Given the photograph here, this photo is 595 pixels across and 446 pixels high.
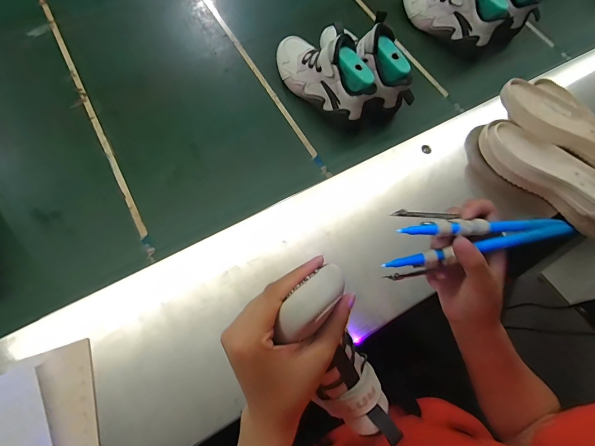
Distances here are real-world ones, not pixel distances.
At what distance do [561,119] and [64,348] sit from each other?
788 millimetres

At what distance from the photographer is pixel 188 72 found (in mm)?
688

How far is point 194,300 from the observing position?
45.5 cm

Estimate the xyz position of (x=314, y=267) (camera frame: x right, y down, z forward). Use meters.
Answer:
(0.013, 0.034, 0.256)

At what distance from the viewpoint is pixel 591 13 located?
84.2 centimetres

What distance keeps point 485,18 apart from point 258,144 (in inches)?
19.39

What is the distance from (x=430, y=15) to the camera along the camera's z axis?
2.270 feet

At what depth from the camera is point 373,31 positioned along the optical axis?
53.9 cm

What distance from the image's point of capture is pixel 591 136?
52.6 cm

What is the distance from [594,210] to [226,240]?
52.6 cm

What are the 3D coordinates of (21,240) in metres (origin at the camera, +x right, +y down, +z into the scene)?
(-0.420, 0.027, 0.505)

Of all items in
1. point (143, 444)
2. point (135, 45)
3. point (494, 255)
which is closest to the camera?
point (494, 255)

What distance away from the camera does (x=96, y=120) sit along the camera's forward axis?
23.61 inches

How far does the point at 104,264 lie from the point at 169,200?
0.463 feet

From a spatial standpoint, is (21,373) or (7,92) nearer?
(21,373)

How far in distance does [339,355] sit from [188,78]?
62.5cm

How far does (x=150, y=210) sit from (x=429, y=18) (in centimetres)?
67.7

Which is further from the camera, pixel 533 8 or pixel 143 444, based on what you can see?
pixel 533 8

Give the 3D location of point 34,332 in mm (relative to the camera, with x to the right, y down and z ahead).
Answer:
(-347, 145, 437)

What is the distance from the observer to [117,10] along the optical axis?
73.2 centimetres

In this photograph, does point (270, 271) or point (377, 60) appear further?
point (377, 60)

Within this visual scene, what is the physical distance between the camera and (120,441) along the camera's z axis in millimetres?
390

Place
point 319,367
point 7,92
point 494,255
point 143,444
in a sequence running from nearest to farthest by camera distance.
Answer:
point 319,367
point 494,255
point 143,444
point 7,92
